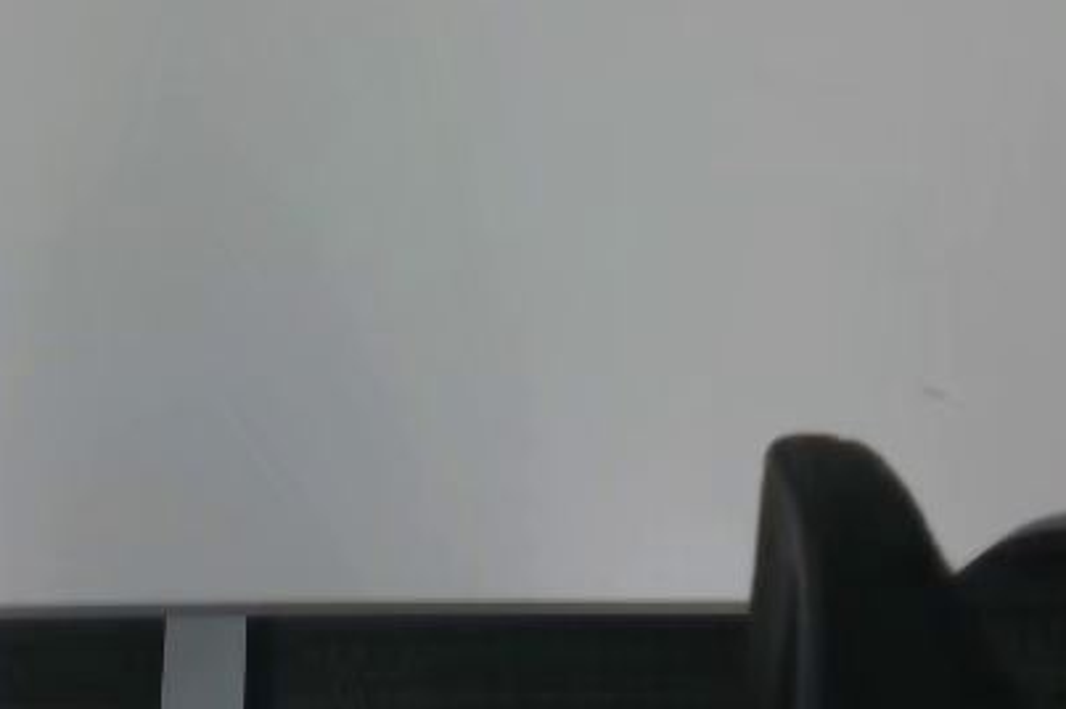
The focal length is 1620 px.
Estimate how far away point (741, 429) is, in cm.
49.2
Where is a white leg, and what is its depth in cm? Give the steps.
Position in the image: (202, 705)
Opposite edges: (161, 706), (240, 708)
Span in the image = √((240 − 161)² + (708 − 706)²) = 79 px
Actual span ≈ 6.0 cm
Depth = focal length × actual span ÷ span in the image = 1620 × 6.0 ÷ 79 = 123.0 cm
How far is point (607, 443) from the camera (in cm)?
49.0
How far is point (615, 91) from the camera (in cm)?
54.4
